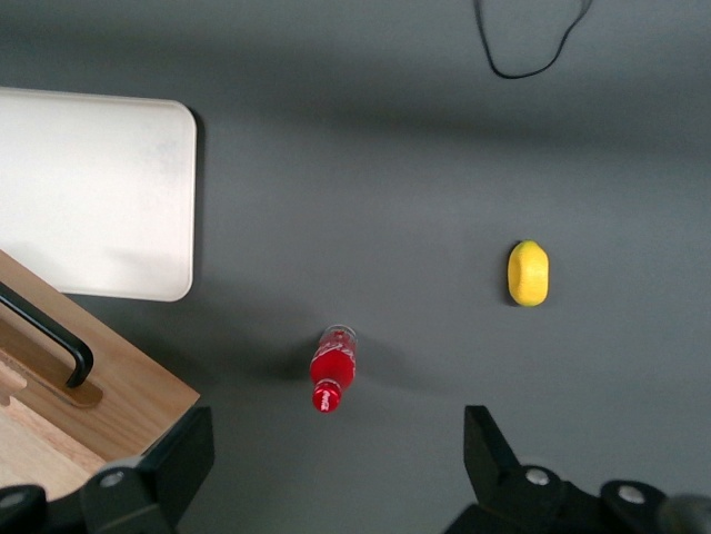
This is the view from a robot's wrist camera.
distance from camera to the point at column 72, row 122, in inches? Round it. 23 inches
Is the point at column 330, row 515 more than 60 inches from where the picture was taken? No
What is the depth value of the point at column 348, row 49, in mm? 561 millimetres
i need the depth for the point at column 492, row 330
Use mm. 607 millimetres
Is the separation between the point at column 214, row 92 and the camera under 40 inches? Yes
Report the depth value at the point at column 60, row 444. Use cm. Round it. 31 centimetres
